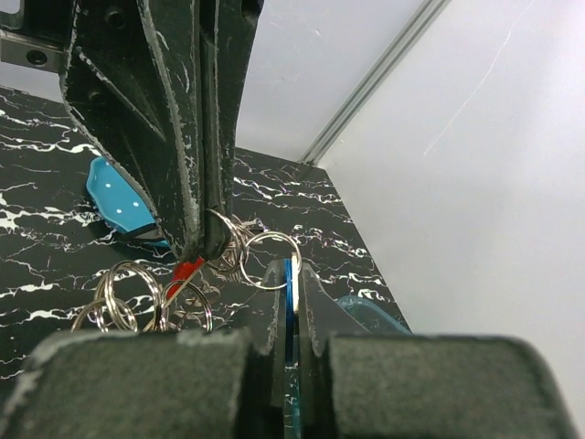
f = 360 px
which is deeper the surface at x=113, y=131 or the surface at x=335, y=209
surface at x=335, y=209
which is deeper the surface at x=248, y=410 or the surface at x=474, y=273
surface at x=474, y=273
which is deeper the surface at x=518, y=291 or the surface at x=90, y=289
surface at x=518, y=291
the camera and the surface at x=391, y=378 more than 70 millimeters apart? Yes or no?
No.
